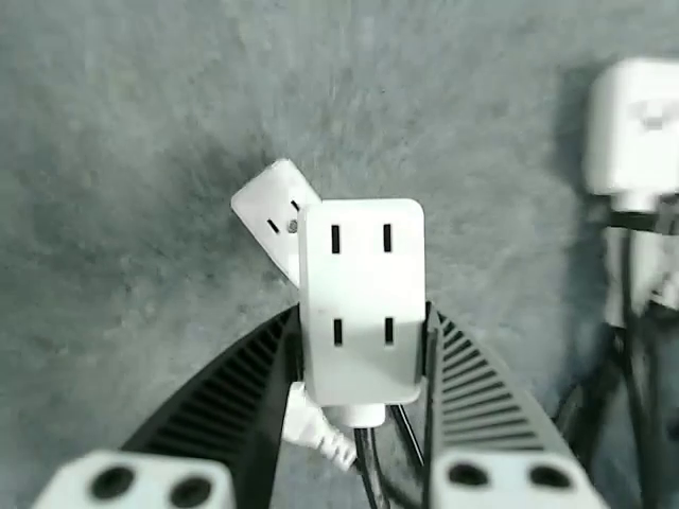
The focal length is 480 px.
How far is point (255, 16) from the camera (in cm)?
19.8
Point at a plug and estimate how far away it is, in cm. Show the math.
Pixel: (632, 129)
Opposite edges: (631, 58), (631, 210)
Apparent size = 210 − 58 = 152 px
Actual size ≈ 5.3 cm
Depth = focal length × actual size / apparent size = 480 × 5.3 / 152 = 16.7 cm
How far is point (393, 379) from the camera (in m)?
0.12
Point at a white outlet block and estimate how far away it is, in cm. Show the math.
Pixel: (362, 246)
Opposite edges: (361, 201), (364, 404)
Apparent size = √((364 − 361)² + (404 − 201)²) = 203 px
Actual size ≈ 5.3 cm
Depth = focal length × actual size / apparent size = 480 × 5.3 / 203 = 12.5 cm
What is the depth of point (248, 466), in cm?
8.2
